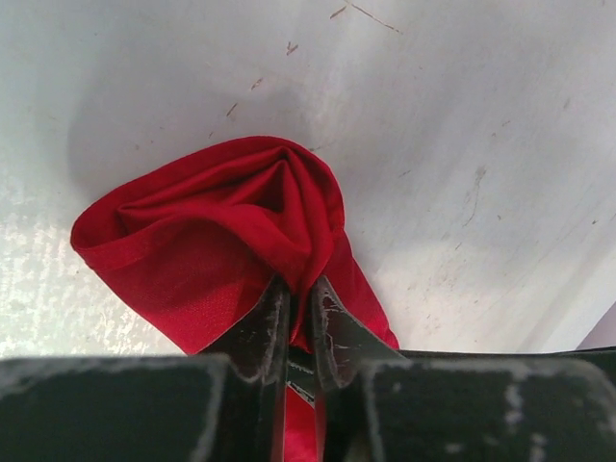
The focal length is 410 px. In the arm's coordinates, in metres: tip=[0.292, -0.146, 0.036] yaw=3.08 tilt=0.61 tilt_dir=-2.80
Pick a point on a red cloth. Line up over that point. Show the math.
Red cloth: at (228, 218)
Spot straight below the gripper: (266, 240)
Gap right in the picture ≈ -0.022 m
Gap up in the picture ≈ 0.033 m
Picture right, in the arm's axes = (cos(yaw), sin(yaw)) = (cos(3.08), sin(3.08)) = (-0.998, 0.062)
Picture up, in the arm's axes = (-sin(yaw), cos(yaw)) = (-0.062, -0.998)
Move = gap right * picture right + gap up * picture up = -0.022 * (-0.998, 0.062) + 0.033 * (-0.062, -0.998) = (0.020, -0.034) m
Goal = tip + move = (0.292, -0.146) + (0.020, -0.034) = (0.312, -0.180) m
Length of the move = sqrt(0.020^2 + (-0.034)^2) = 0.039 m
Lined up already (within 0.02 m)? 0.039 >= 0.02, so no
